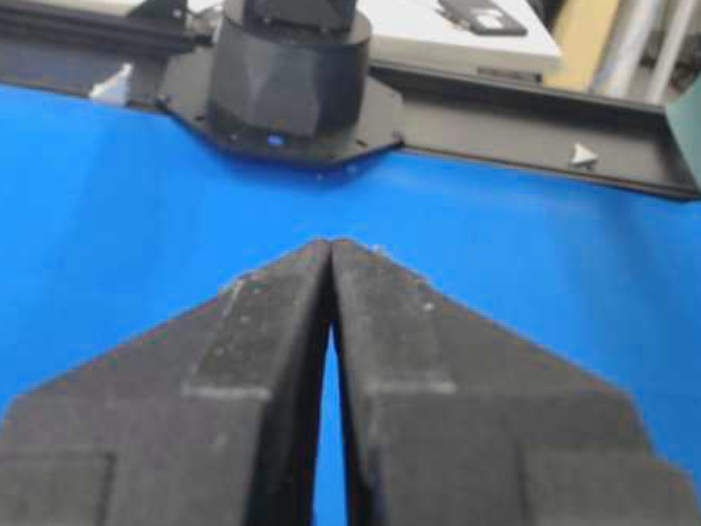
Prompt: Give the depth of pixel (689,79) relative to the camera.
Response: 298.1 centimeters

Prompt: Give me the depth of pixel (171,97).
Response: 79.5 centimeters

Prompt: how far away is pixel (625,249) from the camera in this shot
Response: 77.0 centimeters

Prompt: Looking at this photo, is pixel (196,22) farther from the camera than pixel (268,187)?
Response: yes

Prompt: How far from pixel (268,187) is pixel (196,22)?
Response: 27.7 centimeters

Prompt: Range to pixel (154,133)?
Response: 77.3 centimeters

